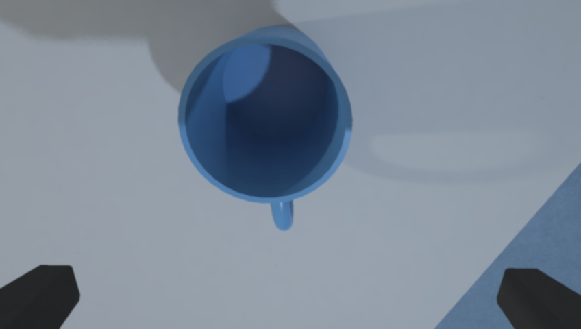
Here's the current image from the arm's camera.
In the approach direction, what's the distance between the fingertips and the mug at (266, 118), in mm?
158 millimetres
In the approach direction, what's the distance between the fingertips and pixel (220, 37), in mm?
160 millimetres
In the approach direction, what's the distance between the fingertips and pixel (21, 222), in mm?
167 millimetres
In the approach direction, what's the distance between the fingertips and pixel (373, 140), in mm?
162 millimetres
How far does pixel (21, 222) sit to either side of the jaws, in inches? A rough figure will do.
left: 9 inches
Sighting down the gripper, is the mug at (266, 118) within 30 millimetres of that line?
yes
